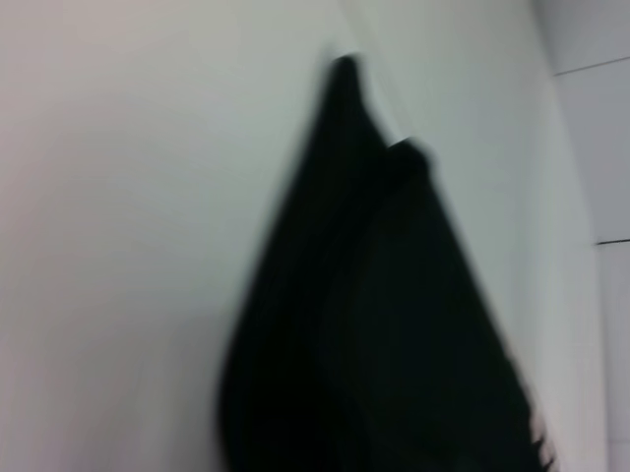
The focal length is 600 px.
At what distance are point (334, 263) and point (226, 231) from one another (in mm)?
59

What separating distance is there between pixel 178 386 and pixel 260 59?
119 mm

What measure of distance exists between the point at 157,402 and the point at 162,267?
34 mm

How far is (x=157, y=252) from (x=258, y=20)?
0.104 meters

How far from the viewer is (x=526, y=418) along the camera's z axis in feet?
1.443

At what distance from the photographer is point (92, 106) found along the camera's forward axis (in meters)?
0.147

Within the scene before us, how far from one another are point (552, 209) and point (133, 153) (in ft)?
2.107

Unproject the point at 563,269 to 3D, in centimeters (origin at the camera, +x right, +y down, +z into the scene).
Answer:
(30.0, 3.7, 71.1)

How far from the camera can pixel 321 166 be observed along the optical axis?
0.234 m

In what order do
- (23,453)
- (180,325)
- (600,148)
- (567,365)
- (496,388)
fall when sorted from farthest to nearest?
1. (600,148)
2. (567,365)
3. (496,388)
4. (180,325)
5. (23,453)

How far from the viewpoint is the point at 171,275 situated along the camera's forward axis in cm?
16.1

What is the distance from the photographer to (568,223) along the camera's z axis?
2.642 feet

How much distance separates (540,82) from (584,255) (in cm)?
28.0

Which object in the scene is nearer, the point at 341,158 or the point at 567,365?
the point at 341,158

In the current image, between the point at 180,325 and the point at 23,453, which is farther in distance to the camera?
the point at 180,325

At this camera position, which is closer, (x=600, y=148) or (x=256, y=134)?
(x=256, y=134)

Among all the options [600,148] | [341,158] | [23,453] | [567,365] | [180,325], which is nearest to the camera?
[23,453]

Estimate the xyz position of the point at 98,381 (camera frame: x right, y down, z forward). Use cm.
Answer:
(-4.7, 3.2, 13.6)

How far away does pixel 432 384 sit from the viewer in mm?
298

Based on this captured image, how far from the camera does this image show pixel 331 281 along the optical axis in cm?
22.6

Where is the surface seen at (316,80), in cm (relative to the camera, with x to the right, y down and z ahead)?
(0.3, -6.6, 24.9)

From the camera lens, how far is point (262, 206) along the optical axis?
0.202 meters

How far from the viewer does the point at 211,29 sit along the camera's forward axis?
0.193 metres
